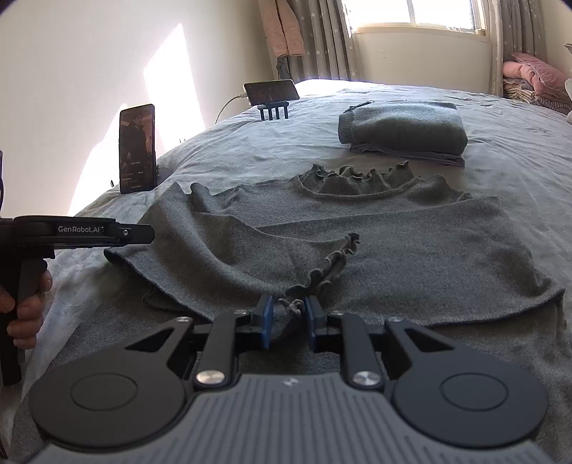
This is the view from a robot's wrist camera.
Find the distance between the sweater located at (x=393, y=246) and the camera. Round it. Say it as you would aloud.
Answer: Eight inches
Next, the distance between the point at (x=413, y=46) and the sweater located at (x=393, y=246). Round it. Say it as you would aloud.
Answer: Ninety-six inches
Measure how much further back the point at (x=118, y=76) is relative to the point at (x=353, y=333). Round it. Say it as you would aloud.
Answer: Thirty-two inches
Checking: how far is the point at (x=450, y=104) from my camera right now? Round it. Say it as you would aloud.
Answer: Fifteen inches
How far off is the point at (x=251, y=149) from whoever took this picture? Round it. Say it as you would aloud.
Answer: Nineteen inches
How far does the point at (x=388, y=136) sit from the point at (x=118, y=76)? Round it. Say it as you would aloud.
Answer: Forty-nine inches
